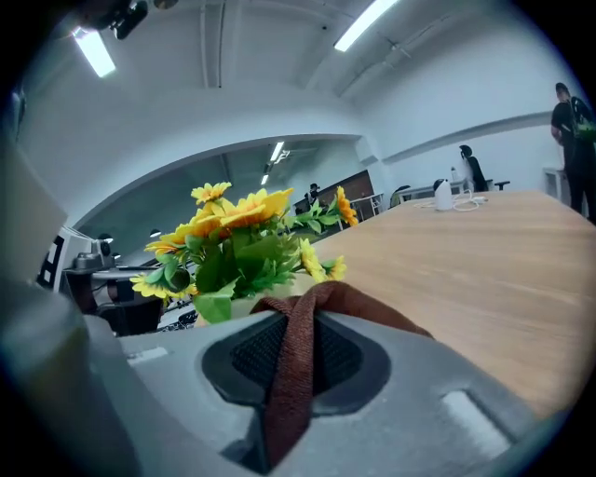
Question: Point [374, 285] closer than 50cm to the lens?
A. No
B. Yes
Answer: B

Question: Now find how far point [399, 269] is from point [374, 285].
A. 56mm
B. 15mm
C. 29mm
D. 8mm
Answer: A

